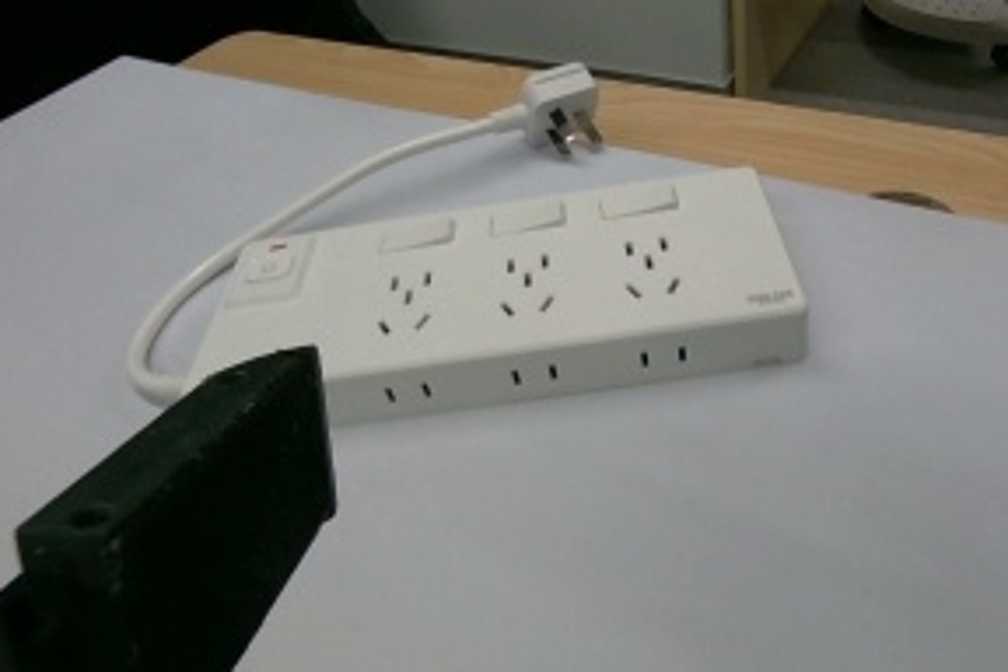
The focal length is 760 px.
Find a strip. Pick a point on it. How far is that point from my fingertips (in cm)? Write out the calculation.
Where the fingertips would meet: pixel (667, 379), depth ≈ 11.2 cm
Strip: pixel (523, 313), depth ≈ 25.9 cm
Forward = object depth - fingertip depth = 25.9 - 11.2 = 14.7 cm
Right of the fingertips ≈ -3.7 cm
Down from the fingertips ≈ -1.2 cm
Distance = √(forward² + right² + down²) = √(14.7² + (-3.7)² + (-1.2)²) = 15.2 cm
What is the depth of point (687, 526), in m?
0.221
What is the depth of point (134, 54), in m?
1.177
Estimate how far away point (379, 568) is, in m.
0.224
